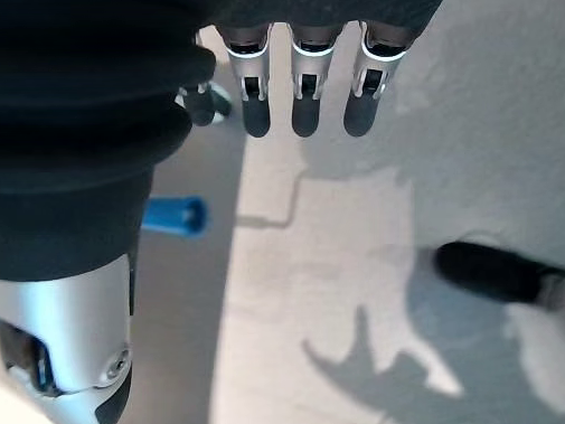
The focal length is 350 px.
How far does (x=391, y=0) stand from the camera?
74 mm

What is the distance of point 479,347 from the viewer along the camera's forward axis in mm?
511

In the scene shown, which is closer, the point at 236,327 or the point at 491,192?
the point at 491,192

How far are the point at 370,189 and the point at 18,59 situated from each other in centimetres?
56.1

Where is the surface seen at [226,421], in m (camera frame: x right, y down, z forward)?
(-0.096, 0.356, 0.605)

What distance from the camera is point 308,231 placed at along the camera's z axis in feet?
1.93

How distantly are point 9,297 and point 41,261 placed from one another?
0.01m

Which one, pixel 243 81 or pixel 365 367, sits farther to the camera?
pixel 365 367

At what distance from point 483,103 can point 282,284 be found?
41.5 centimetres

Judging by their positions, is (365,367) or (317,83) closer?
(317,83)

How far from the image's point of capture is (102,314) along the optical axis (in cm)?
7.1

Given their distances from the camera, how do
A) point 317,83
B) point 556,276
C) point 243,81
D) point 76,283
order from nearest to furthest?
1. point 76,283
2. point 243,81
3. point 317,83
4. point 556,276

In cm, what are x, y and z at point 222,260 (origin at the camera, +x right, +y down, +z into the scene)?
(-11.0, 8.7, 63.7)

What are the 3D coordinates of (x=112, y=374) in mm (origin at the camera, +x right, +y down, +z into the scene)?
(-38, 37, 79)

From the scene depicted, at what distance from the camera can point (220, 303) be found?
63.0 cm

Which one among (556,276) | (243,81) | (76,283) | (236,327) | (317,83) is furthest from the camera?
(236,327)

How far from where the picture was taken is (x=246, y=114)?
0.567 feet

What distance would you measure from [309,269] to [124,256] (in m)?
0.53

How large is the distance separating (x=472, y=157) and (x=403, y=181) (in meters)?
0.10

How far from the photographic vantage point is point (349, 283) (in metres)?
0.57

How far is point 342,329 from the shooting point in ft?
1.85

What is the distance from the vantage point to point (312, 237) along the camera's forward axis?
0.59m

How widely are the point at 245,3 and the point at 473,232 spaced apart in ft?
1.78
